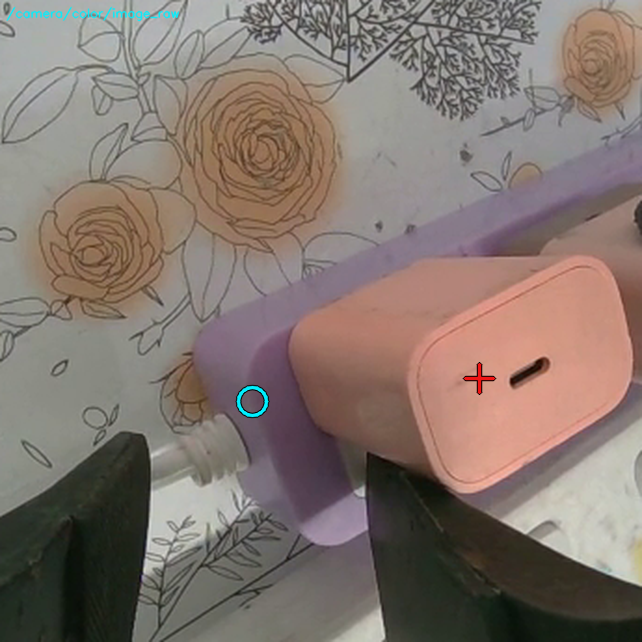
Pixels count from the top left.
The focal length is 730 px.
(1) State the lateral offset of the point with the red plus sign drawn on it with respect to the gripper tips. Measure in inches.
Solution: Right: 1.3 inches
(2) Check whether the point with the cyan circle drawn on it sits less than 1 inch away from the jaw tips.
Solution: Yes
